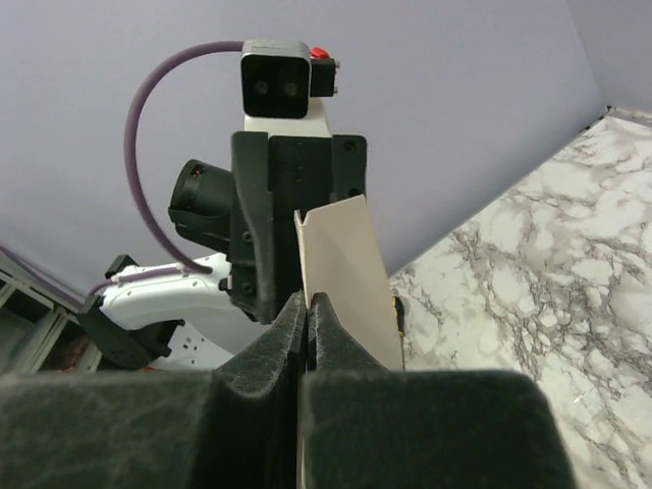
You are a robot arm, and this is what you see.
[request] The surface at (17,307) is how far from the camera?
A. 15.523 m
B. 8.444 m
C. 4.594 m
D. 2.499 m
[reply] D.
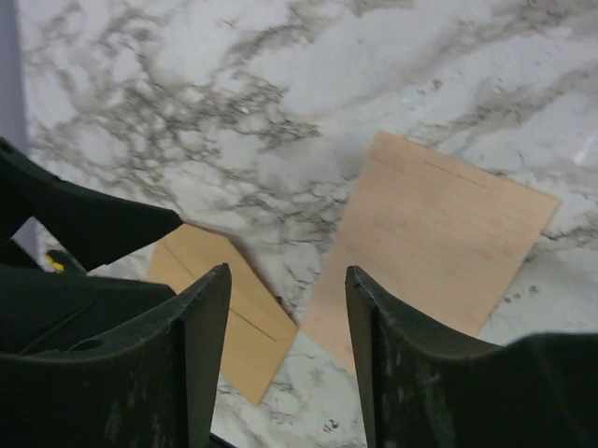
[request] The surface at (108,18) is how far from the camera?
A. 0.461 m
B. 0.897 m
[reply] A.
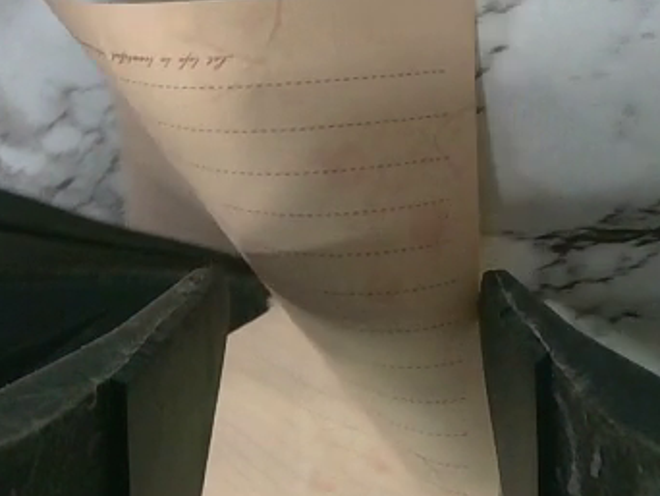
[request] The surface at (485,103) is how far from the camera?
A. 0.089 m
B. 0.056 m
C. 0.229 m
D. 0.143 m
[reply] D.
